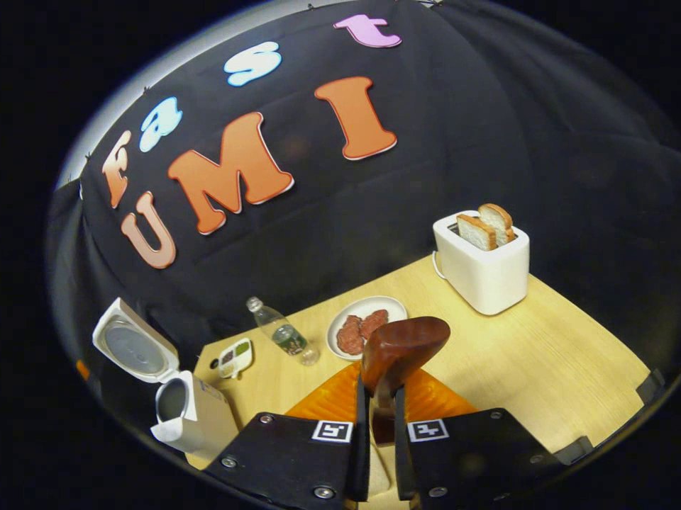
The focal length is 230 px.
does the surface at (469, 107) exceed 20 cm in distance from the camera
yes
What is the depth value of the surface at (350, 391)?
about 9.6 cm
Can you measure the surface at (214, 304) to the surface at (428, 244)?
about 84.6 cm
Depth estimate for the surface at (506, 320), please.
about 33.0 cm
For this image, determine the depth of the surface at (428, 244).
about 69.4 cm
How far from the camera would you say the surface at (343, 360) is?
about 45.2 cm
